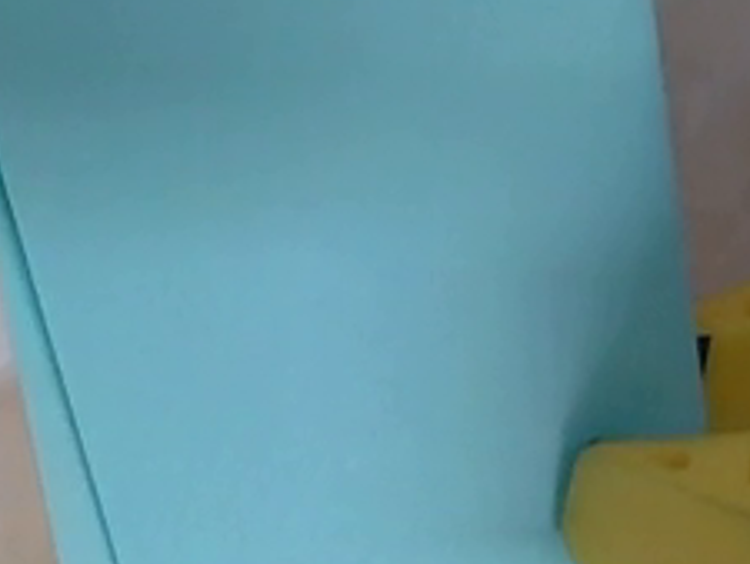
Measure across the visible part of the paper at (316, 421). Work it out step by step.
True span: about 8.4 cm
Edge pixels: (61, 454), (696, 372)
Span in pixels = sqrt((696 - 61)^2 + (454 - 372)^2) = 640 px
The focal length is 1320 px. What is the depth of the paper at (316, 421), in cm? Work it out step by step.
Distance = focal length * true span / span in pixels = 1320 * 8.4 / 640 = 17.3 cm
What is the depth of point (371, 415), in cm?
16.6
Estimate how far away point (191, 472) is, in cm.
15.8
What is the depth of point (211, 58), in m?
0.153
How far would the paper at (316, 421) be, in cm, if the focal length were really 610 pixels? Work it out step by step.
Distance = focal length * true span / span in pixels = 610 * 8.4 / 640 = 8.0 cm
